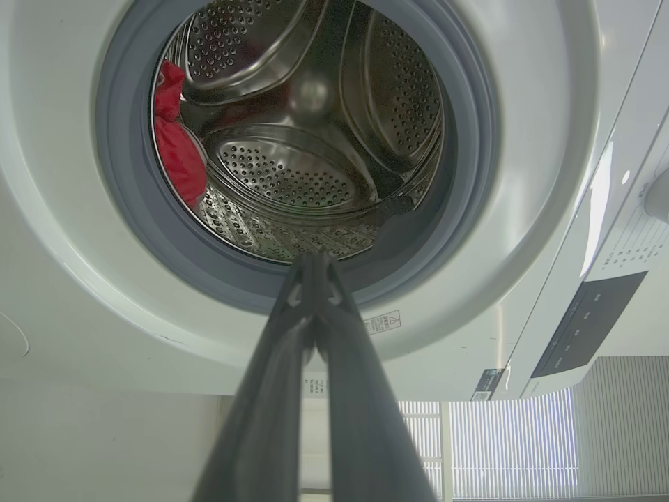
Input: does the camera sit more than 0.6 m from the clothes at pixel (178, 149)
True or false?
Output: False
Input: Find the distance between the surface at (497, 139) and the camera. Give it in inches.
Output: 11.4 in
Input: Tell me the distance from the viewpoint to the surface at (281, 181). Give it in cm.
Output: 73.4 cm
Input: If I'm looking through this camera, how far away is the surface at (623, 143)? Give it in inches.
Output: 10.8 in
